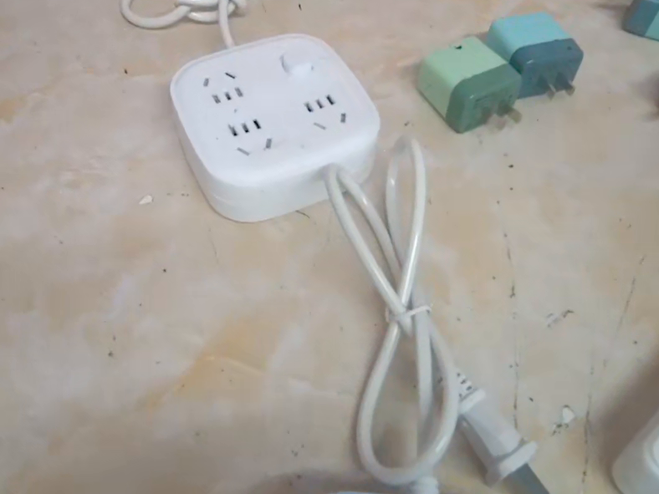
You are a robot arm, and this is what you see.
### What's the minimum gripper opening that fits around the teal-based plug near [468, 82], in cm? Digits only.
4.6

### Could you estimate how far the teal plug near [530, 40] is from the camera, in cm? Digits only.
33.5

